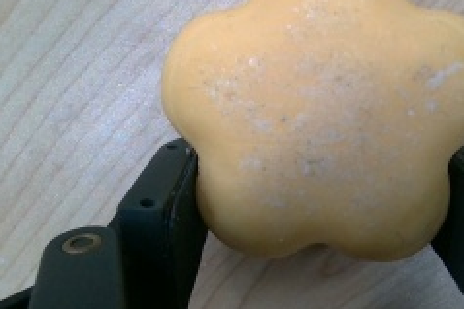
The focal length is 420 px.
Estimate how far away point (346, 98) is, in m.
0.066
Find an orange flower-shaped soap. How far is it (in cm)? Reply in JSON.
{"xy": [332, 82], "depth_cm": 6.5}
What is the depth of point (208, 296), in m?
0.120
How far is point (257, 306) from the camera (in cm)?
11.9
